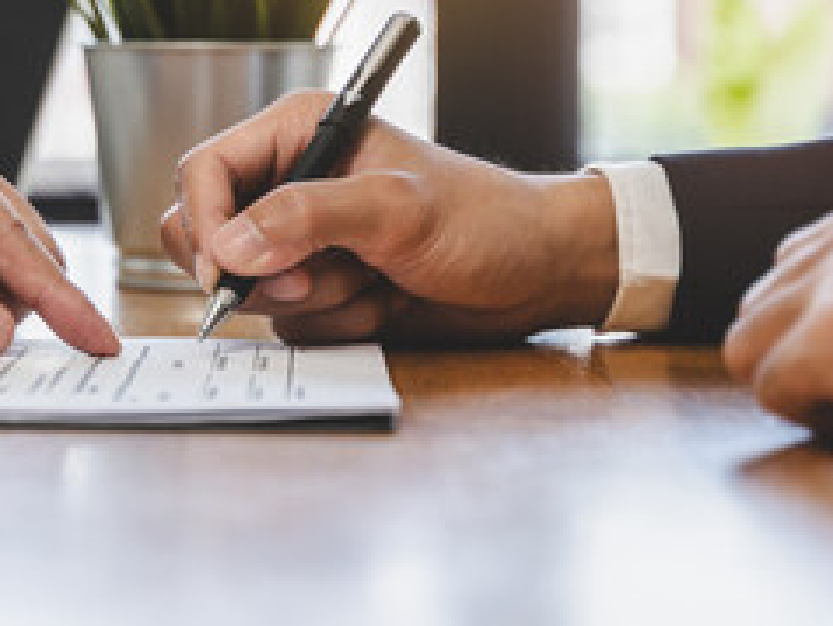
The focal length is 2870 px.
Q1. How far from the camera would you say the pen located at (327, 141) is, in centimetres? Format: JSON
A1. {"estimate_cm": 88.1}

Q2. Which one is less deep in the scene, pixel (120, 50) or pixel (446, 326)? Format: JSON
A2. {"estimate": "pixel (446, 326)"}

Q3. In terms of distance to the camera, which is greater: pixel (561, 64) or pixel (701, 211)? Format: JSON
A3. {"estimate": "pixel (561, 64)"}

Q4. Say how far pixel (561, 64) is from the pen located at (327, 141). Use centimetres. Format: JSON
A4. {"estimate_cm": 79.0}

Q5. Estimate the true distance between pixel (120, 50) and pixel (701, 211). Use centimetres. Format: JSON
A5. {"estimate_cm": 25.5}

